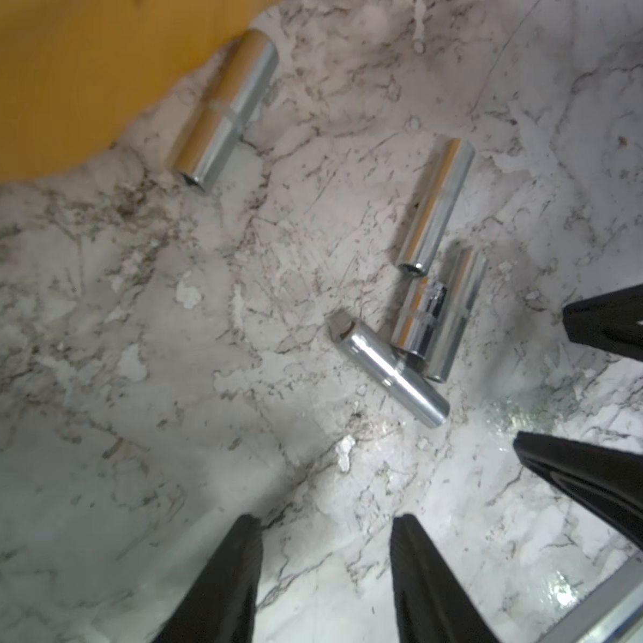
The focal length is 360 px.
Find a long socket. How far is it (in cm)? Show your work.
Pixel: (418, 253)
Edge pixels: (410, 272), (462, 140)
Span in the image = √((462 − 410)² + (272 − 140)²) = 142 px
Actual span ≈ 4.6 cm
Distance from the camera = focal length × actual span ÷ span in the image = 360 × 4.6 ÷ 142 = 11.7 cm
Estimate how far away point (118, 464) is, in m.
0.101
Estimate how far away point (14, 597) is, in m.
0.095
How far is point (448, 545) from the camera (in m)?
0.136
